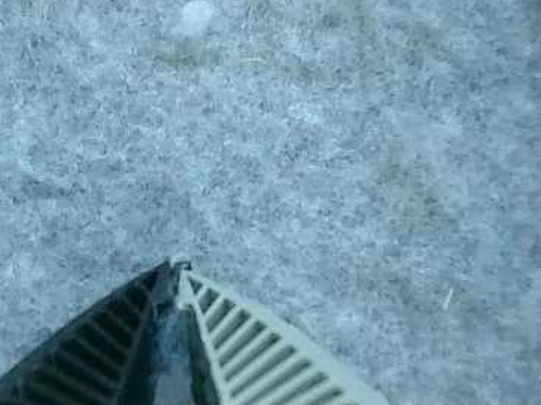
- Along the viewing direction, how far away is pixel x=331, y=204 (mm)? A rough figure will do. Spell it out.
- one hundred thirty-three millimetres
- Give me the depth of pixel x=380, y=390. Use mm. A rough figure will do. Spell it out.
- one hundred thirty-two millimetres
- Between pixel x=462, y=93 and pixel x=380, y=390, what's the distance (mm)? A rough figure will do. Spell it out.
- fifty-nine millimetres
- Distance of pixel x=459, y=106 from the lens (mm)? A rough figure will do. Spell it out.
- one hundred thirty-two millimetres
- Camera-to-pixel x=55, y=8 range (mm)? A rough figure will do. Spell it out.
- one hundred thirty-six millimetres
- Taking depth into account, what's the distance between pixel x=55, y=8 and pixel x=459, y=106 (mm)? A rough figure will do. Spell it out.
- eighty-three millimetres
